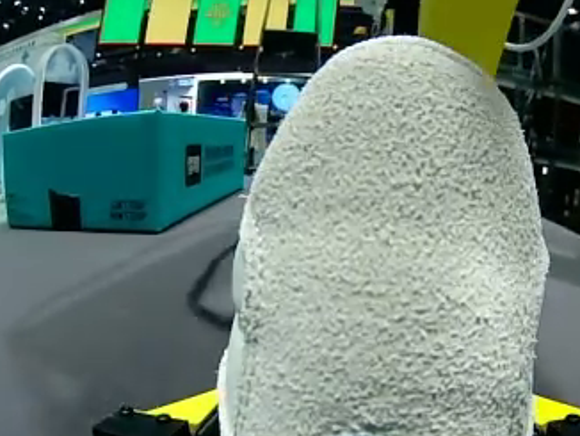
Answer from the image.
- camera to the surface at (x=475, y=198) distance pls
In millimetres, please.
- 61 mm
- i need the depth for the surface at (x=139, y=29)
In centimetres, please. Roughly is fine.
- 481 cm
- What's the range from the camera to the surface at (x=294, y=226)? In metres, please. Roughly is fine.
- 0.07 m
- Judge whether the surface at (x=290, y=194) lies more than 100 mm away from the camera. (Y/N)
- N
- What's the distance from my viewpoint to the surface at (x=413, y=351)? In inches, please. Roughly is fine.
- 2 in
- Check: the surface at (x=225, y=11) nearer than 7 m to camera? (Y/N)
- Y
